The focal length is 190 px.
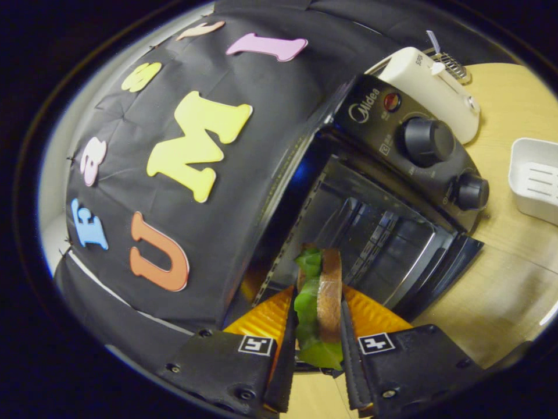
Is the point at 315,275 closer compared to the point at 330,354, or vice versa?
the point at 330,354

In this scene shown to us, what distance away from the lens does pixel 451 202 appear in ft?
0.31

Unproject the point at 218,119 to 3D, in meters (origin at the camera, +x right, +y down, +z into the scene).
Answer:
(-0.204, -0.320, 0.504)

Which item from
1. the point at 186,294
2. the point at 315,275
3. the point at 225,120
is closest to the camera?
the point at 315,275

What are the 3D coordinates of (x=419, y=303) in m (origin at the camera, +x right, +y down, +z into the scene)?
(0.139, 0.111, 0.126)

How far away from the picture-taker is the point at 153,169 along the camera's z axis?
0.55 m

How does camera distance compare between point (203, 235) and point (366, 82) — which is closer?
point (366, 82)

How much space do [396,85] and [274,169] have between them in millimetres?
419

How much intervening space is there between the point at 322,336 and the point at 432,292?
0.13 m

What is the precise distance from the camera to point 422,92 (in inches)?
4.78

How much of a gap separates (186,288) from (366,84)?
819 mm

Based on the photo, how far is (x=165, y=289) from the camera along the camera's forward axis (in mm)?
628

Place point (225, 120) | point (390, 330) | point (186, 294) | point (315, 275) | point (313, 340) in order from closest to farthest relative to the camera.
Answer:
point (390, 330)
point (313, 340)
point (315, 275)
point (225, 120)
point (186, 294)

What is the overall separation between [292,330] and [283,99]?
0.59 m

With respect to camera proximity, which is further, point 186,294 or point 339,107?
point 186,294

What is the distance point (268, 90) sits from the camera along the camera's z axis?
18.25 inches

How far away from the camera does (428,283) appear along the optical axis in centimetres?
12.6

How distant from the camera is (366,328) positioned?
0.07 metres

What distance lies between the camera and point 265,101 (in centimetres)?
47.6

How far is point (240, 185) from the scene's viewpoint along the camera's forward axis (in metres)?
0.55

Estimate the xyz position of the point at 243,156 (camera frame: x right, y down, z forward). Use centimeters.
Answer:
(-10.9, -17.8, 52.9)

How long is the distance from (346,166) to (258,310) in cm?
11.1

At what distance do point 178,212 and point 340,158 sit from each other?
621 millimetres
